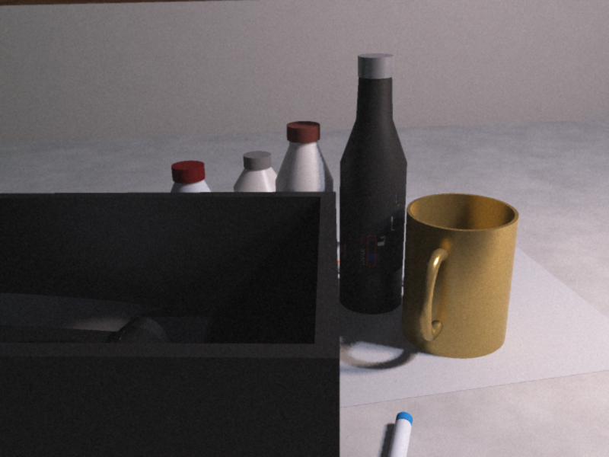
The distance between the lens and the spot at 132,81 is 1235mm.
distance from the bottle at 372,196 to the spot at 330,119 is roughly 754mm
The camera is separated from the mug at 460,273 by 507mm.
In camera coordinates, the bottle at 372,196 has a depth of 563mm.
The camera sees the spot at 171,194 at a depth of 565mm.
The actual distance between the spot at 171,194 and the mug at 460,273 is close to 253mm.
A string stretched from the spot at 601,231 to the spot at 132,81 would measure 865mm.
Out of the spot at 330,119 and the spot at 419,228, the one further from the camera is the spot at 330,119.
